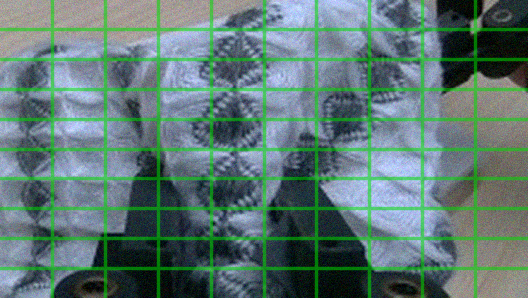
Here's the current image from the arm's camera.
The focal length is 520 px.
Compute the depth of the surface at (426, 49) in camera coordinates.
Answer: 111 mm
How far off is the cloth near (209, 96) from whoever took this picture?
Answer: 92 mm
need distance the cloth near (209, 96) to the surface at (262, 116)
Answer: 10 mm
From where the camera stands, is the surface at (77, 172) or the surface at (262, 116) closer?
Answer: the surface at (262, 116)
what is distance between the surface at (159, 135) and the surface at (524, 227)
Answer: 221 mm
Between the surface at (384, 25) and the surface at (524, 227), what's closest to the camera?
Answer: the surface at (384, 25)
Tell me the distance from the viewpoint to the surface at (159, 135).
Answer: 98 mm
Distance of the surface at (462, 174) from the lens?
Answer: 279 mm
